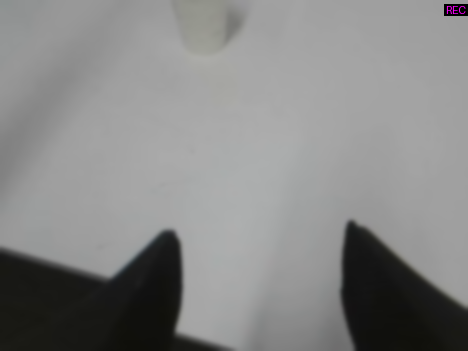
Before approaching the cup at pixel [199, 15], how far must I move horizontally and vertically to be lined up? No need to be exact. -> left 60 mm, up 40 mm
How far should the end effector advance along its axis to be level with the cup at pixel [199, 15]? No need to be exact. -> 369 mm
